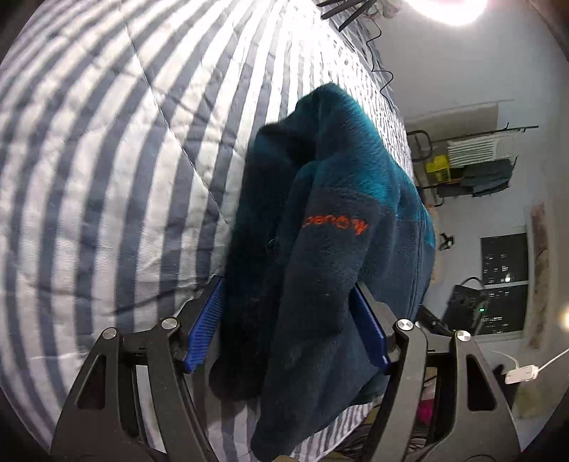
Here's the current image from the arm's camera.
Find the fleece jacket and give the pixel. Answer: [330, 213]
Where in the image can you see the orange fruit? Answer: no orange fruit in this image
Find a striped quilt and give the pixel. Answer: [106, 177]
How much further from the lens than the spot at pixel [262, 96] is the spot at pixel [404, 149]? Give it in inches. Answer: 17.6
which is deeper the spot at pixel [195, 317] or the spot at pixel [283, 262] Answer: spot at pixel [283, 262]
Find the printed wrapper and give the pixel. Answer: no printed wrapper in this image
